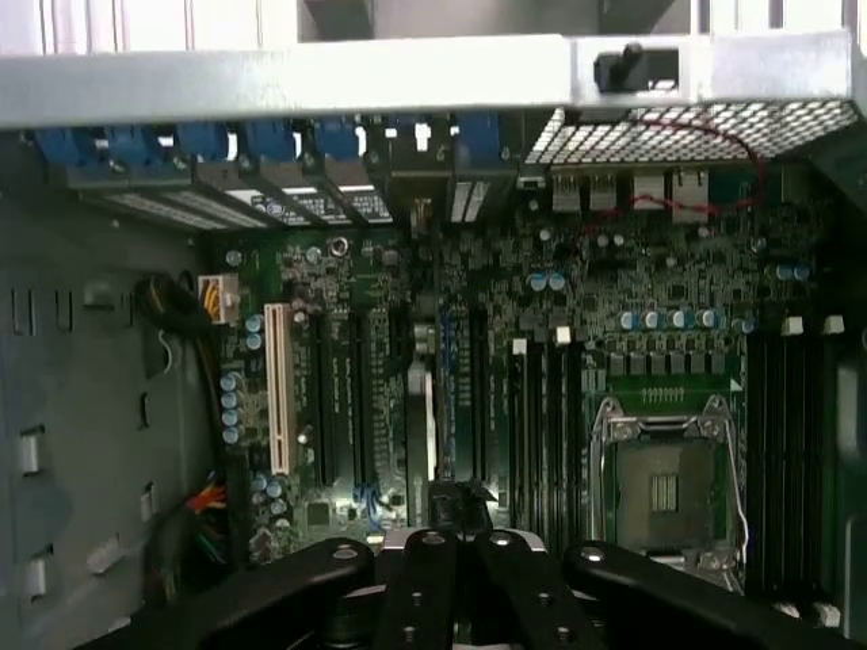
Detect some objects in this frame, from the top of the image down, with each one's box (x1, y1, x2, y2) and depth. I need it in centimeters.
- blue plastic latch: [457, 112, 501, 165], 15.5 cm
- blue plastic latch: [314, 118, 359, 161], 15.5 cm
- blue plastic latch: [242, 119, 297, 162], 15.4 cm
- red wire: [599, 119, 764, 218], 26.7 cm
- blue plastic latch: [176, 122, 229, 161], 15.5 cm
- blue plastic latch: [106, 126, 164, 167], 15.4 cm
- blue plastic latch: [35, 129, 99, 167], 15.5 cm
- blue capacitor: [527, 272, 547, 292], 26.6 cm
- white PCI slot: [264, 305, 297, 474], 26.5 cm
- black RAM slot: [469, 309, 490, 482], 27.5 cm
- black RAM slot: [348, 311, 375, 485], 27.6 cm
- blue capacitor: [619, 311, 638, 332], 26.8 cm
- black RAM slot: [308, 314, 337, 486], 27.7 cm
- blue capacitor: [245, 314, 264, 333], 27.1 cm
- blue capacitor: [221, 393, 238, 409], 27.2 cm
- blue capacitor: [221, 410, 238, 427], 27.1 cm
- blue capacitor: [222, 427, 240, 446], 27.3 cm

